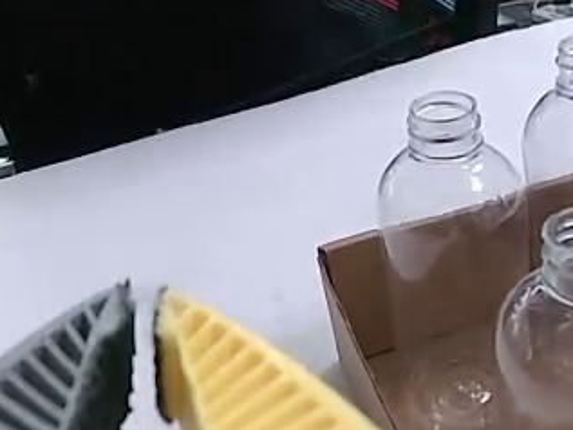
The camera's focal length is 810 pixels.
What is the distance between the camera and pixel <309, 176>? 448 mm
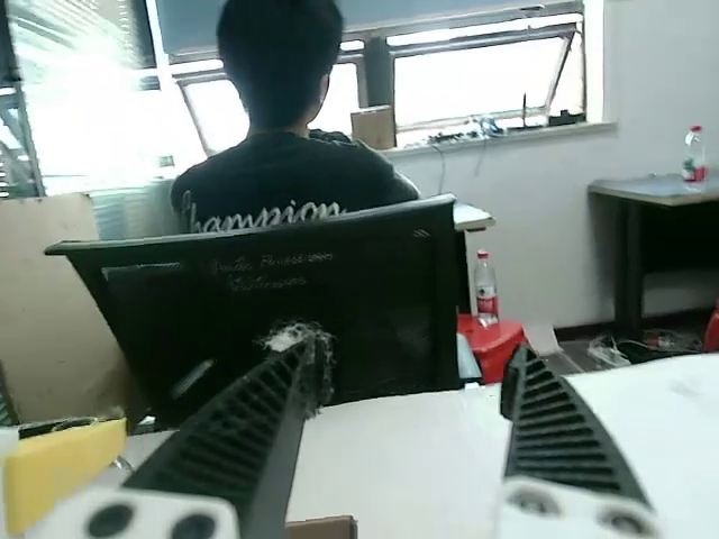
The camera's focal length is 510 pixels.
What is the distance between the camera and the black chair located at <337, 292>? 666 mm
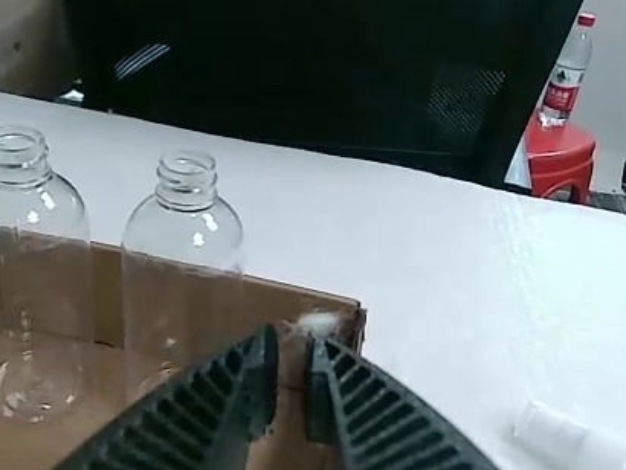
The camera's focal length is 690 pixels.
What is the distance between the camera and pixel <20, 391>? 274 mm
